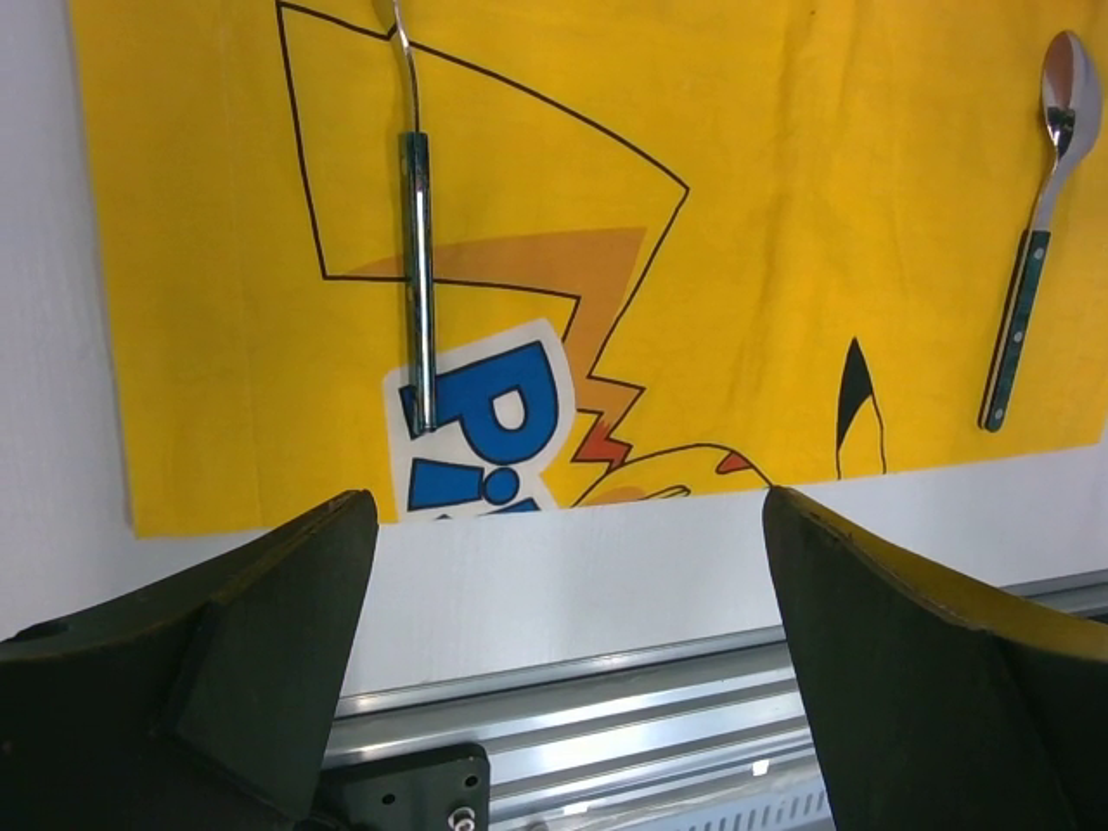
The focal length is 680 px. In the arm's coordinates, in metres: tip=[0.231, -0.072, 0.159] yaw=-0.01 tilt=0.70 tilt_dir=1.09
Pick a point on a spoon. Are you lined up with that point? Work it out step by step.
Spoon: at (1070, 87)
Spot straight below the gripper: (445, 380)
Error right in the image ~ 0.331 m
Error up in the image ~ 0.130 m
Image right, in the arm's axes = (cos(yaw), sin(yaw)) = (cos(-0.01), sin(-0.01)) = (1.000, -0.010)
Image up, in the arm's axes = (-sin(yaw), cos(yaw)) = (0.010, 1.000)
Move = error right * image right + error up * image up = 0.331 * (1.000, -0.010) + 0.130 * (0.010, 1.000) = (0.332, 0.127) m
Target = tip + move = (0.231, -0.072) + (0.332, 0.127) = (0.563, 0.055) m
Length of the move = sqrt(0.332**2 + 0.127**2) = 0.355 m
Lined up (within 0.02 m)? 0.355 >= 0.02, so no
